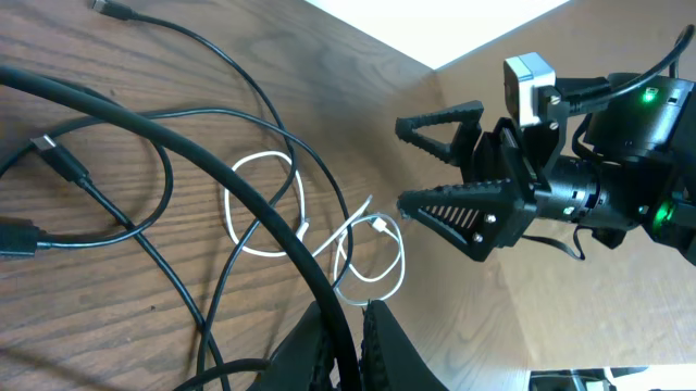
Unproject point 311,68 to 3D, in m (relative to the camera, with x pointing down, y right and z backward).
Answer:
(-0.159, -0.049, -0.442)

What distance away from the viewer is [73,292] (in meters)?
0.18

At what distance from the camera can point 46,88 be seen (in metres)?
0.08

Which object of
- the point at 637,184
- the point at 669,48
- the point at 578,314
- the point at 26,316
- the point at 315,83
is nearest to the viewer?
the point at 26,316

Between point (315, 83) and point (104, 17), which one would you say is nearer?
point (104, 17)

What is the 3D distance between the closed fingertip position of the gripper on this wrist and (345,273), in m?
0.28

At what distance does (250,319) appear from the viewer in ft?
0.87

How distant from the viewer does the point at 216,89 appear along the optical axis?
0.30m

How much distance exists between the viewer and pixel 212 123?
0.29 meters

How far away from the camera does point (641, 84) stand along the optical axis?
0.822 feet

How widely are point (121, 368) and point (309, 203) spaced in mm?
209

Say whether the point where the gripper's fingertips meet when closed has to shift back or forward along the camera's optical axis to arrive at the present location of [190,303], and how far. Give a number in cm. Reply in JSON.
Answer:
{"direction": "forward", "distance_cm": 13.4}

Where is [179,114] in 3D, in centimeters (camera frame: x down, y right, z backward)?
(-6.1, -12.8, -26.5)

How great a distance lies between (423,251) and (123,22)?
0.46 m

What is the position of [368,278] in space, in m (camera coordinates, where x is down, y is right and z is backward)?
(0.095, 0.020, -0.408)

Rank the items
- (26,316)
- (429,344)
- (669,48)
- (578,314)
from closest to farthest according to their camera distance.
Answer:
1. (26,316)
2. (429,344)
3. (669,48)
4. (578,314)

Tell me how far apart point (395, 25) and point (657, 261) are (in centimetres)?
74.3

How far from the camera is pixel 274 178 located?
0.33 m

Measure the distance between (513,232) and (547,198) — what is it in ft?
0.11

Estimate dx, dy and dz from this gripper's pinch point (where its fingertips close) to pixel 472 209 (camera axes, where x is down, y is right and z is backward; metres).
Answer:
(-0.025, 0.085, -0.148)

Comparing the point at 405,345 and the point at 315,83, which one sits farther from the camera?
the point at 315,83

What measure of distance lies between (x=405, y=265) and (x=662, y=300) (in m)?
0.67

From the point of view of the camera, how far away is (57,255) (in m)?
0.18

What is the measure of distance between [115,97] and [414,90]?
623 mm

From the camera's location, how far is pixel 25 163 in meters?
0.18

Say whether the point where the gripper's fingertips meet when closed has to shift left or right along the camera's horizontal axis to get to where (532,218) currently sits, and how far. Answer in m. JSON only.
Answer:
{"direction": "right", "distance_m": 0.123}

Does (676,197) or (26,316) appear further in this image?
(676,197)
